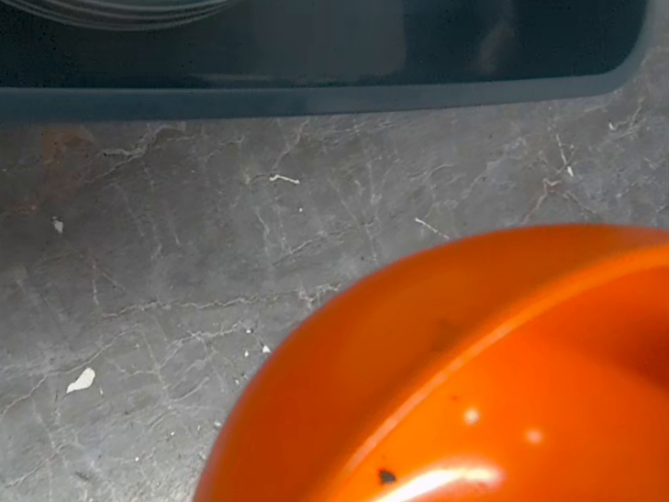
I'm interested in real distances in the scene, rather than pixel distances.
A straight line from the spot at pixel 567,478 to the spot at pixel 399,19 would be 0.225 m long.
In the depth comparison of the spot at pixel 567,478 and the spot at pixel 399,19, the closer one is the spot at pixel 567,478.
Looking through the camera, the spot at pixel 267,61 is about 0.261 m away.
